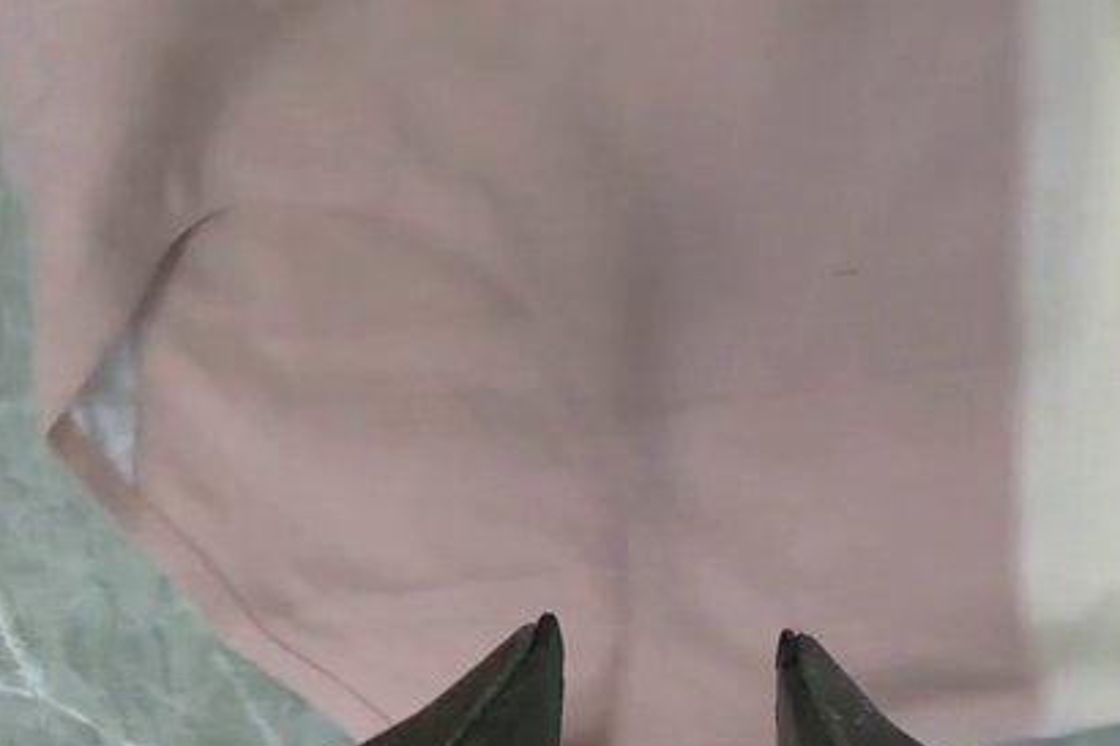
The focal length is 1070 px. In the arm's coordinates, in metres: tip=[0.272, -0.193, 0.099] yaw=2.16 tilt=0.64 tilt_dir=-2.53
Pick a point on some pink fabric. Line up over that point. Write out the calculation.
Pink fabric: pixel (531, 225)
Spot straight below the gripper: (695, 514)
Offset right in the picture ≈ -0.034 m
Offset up in the picture ≈ 0.061 m
Picture right, in the arm's axes = (cos(yaw), sin(yaw)) = (cos(2.16), sin(2.16)) = (-0.556, 0.831)
Picture up, in the arm's axes = (-sin(yaw), cos(yaw)) = (-0.831, -0.556)
Move = offset right × picture right + offset up × picture up = -0.034 × (-0.556, 0.831) + 0.061 × (-0.831, -0.556) = (-0.032, -0.062) m
New position = tip + move = (0.272, -0.193) + (-0.032, -0.062) = (0.240, -0.255) m
Distance to move = √((-0.032)² + (-0.062)²) = 0.070 m
Lined up already (within 0.02 m)? 0.070 ≥ 0.02, so no
